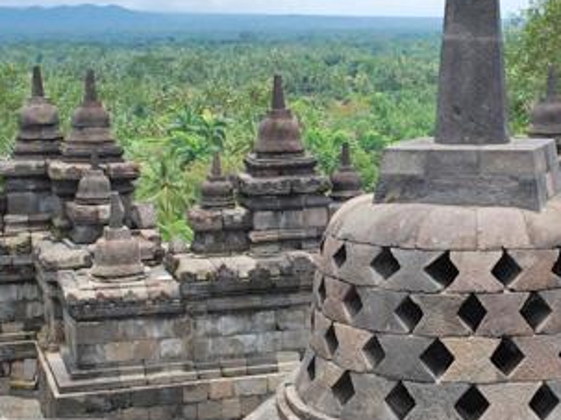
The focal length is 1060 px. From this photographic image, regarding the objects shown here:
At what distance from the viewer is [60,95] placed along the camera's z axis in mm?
44380

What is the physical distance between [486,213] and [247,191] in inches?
358

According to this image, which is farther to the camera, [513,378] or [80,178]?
[80,178]

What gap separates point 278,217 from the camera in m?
14.6

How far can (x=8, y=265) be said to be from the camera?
15.2 meters

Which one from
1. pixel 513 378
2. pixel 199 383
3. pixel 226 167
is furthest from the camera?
pixel 226 167

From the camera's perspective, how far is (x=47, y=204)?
16.5 m

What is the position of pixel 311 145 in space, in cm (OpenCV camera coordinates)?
(166, -340, 5585)

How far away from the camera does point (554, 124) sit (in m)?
15.9

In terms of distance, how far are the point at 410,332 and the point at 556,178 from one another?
1398 millimetres

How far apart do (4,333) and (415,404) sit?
35.4 feet

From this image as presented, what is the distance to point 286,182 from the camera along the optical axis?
1446 centimetres

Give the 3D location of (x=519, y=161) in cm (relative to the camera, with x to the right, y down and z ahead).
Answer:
(129, -26, 567)

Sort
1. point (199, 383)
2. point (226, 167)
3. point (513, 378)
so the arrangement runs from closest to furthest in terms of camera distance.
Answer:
point (513, 378), point (199, 383), point (226, 167)

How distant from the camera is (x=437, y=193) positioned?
580cm

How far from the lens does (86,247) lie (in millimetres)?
14869

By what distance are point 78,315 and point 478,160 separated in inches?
323

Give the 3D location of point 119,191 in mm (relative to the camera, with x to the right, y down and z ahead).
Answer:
(-2439, -279, 16417)

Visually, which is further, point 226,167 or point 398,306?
point 226,167

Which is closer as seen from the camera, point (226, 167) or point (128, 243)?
point (128, 243)

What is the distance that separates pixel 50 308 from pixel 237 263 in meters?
2.65

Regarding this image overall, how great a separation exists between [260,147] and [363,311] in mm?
9218

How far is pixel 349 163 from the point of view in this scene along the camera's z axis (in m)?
16.5
